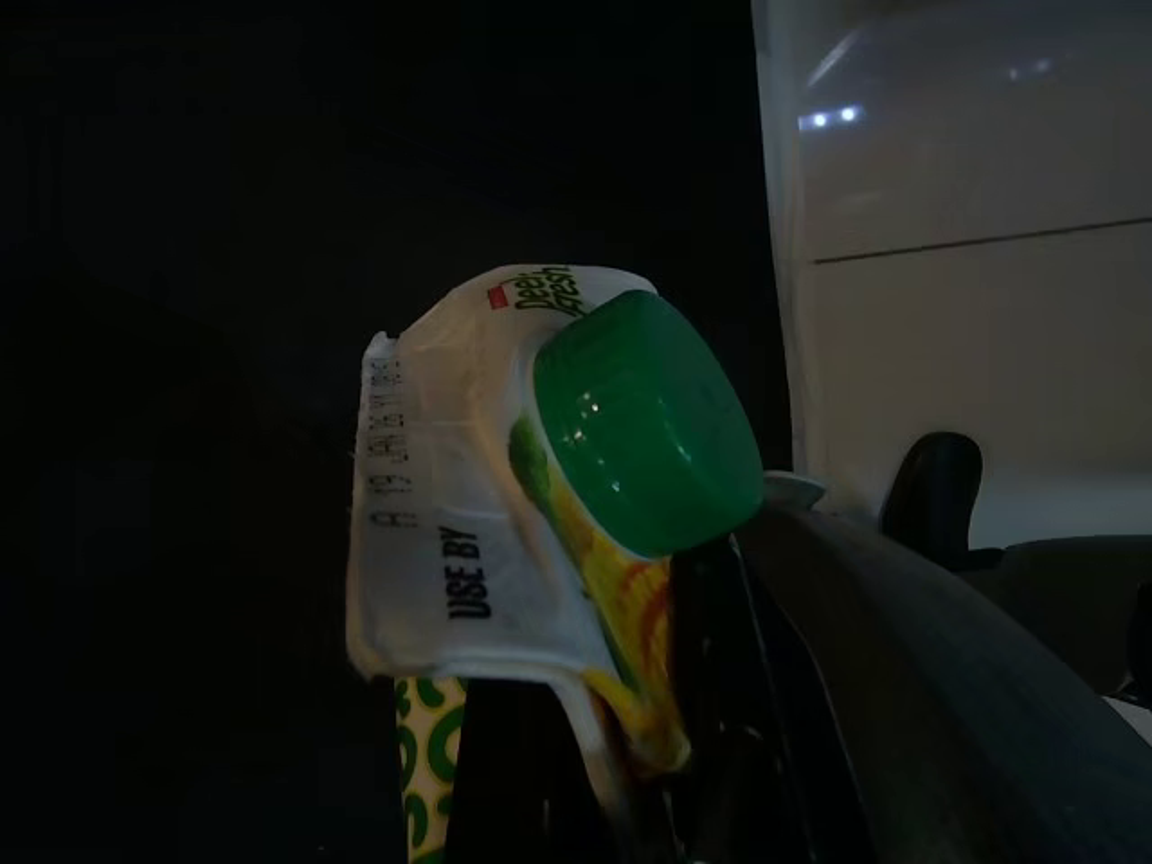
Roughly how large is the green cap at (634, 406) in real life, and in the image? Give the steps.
Real size: about 2.6 cm
Edge pixels: (585, 317), (708, 539)
Size in pixels = sqrt((708 - 585)^2 + (539 - 317)^2) = 254 px
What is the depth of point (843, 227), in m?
0.66
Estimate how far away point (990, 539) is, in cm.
64.1
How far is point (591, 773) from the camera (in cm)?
6.3
